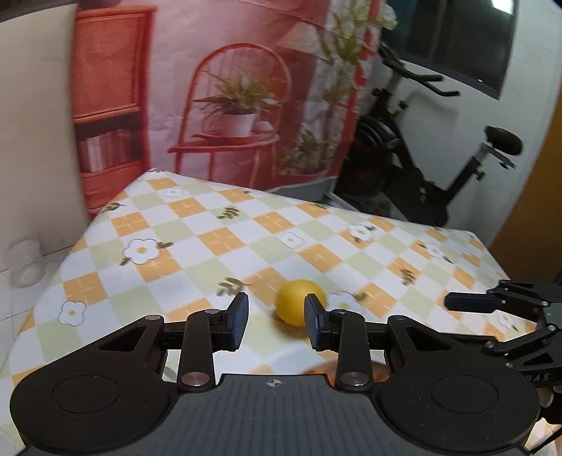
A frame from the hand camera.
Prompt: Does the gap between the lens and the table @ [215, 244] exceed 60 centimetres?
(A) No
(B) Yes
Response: (A)

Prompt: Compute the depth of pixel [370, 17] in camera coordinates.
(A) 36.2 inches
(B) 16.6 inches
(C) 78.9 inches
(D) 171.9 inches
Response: (A)

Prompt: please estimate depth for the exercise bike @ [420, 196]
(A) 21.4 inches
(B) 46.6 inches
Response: (B)

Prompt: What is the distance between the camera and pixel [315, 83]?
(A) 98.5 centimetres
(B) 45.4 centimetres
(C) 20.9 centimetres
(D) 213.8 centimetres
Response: (A)

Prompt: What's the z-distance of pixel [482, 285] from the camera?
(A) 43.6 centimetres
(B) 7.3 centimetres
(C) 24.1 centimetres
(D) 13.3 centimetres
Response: (A)

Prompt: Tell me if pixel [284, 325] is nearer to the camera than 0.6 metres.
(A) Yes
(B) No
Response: (A)

